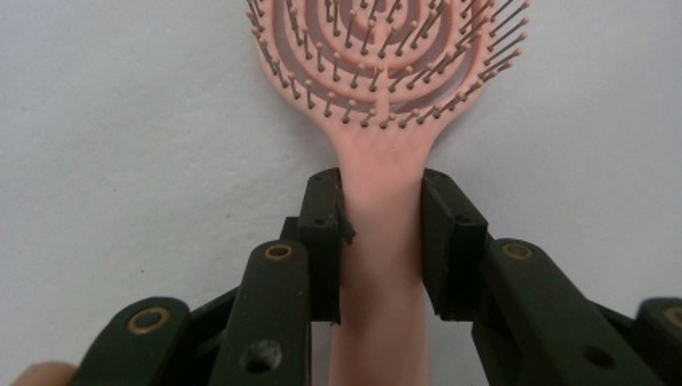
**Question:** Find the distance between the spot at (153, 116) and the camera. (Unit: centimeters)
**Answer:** It's roughly 10.9 cm from the lens.

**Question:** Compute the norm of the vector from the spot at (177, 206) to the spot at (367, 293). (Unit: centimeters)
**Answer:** ~6.5 cm

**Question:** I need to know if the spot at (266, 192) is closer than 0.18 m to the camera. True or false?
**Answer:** true

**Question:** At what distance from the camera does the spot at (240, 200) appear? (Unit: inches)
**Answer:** Its depth is about 4.3 in.

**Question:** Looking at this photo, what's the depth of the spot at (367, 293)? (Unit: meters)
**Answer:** I'd say 0.088 m.

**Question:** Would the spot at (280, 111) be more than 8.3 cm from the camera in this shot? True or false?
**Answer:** true

